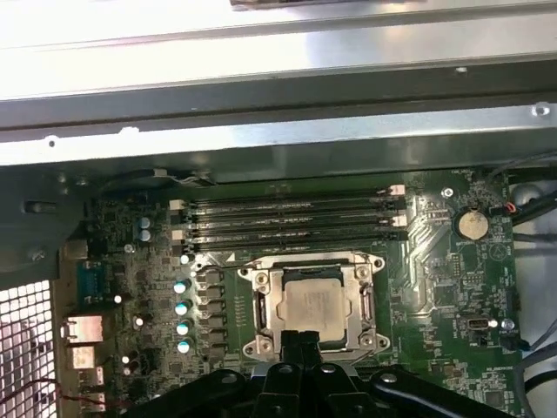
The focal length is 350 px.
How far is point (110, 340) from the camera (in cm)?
23.8
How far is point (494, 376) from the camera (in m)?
0.239
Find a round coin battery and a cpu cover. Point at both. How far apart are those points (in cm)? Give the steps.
Round coin battery: pixel (471, 224), depth: about 23.5 cm
Cpu cover: pixel (265, 293), depth: about 24.1 cm
Offset in the image plane: about 14.9 cm
Depth offset = 24.1 - 23.5 = 0.6 cm
Straight-line distance = sqrt(offset in the image plane^2 + depth offset^2) = sqrt(14.9^2 + 0.6^2) = 14.9 cm
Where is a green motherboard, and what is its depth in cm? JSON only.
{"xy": [435, 252], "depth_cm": 24.1}
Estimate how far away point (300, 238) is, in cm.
24.3
